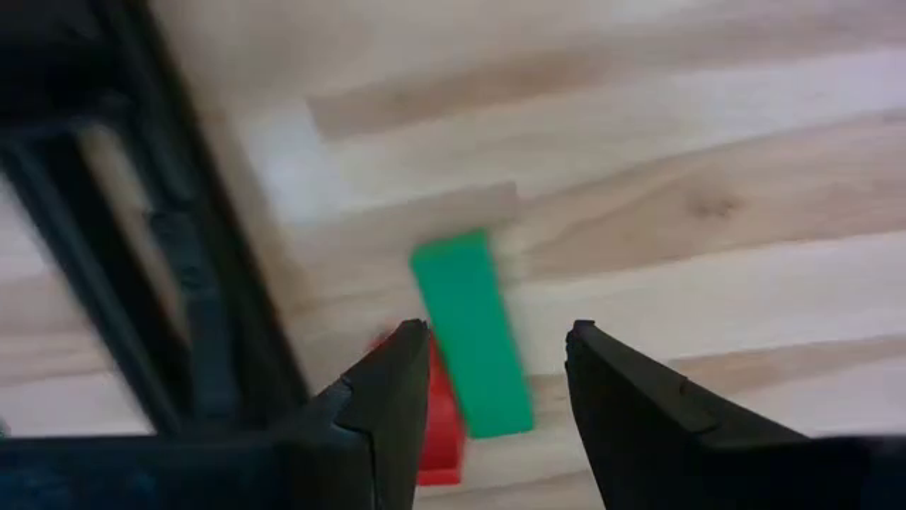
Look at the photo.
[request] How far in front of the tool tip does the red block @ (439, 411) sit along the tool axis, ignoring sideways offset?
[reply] 6.5 centimeters
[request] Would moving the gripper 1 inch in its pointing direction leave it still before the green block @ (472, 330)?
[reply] yes
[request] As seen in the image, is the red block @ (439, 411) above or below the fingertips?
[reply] below
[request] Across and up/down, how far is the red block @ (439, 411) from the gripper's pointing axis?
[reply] 1.8 centimeters to the left; 7.2 centimeters down
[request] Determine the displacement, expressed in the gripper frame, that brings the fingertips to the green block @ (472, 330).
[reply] 0.4 centimeters to the left; 3.3 centimeters down; 6.3 centimeters forward
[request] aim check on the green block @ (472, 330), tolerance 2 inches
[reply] yes
